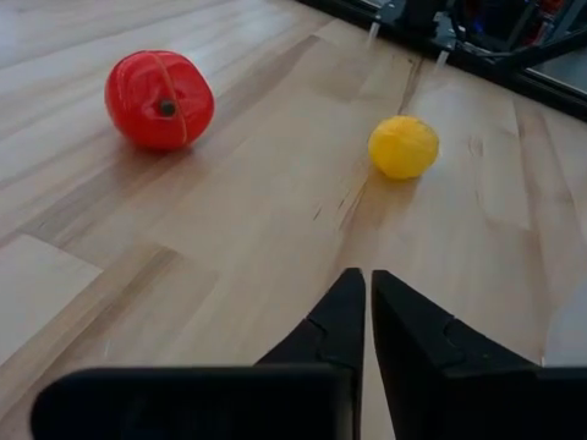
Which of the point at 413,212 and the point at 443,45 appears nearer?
the point at 413,212

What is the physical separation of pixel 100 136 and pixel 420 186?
224mm

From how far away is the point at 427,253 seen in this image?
0.25m

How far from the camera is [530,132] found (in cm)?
44.9

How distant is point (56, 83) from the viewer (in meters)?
0.29

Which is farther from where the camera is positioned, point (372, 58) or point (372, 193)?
point (372, 58)

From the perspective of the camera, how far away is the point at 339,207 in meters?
0.26

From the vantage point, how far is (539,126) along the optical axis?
47.7 cm

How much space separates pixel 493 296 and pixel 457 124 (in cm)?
24.0

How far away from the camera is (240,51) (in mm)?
405

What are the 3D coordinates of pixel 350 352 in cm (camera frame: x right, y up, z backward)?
(0.9, -2.1, -6.2)

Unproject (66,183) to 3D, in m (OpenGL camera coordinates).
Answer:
(-0.119, 0.019, -0.221)

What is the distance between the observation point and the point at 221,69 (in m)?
0.37

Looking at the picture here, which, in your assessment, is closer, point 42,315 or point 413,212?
point 42,315

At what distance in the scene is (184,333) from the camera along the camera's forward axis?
0.17m

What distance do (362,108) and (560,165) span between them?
229 millimetres

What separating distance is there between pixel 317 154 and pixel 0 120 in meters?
0.20

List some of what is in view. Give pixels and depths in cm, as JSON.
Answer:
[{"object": "red tomato", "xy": [158, 99], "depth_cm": 22.7}]
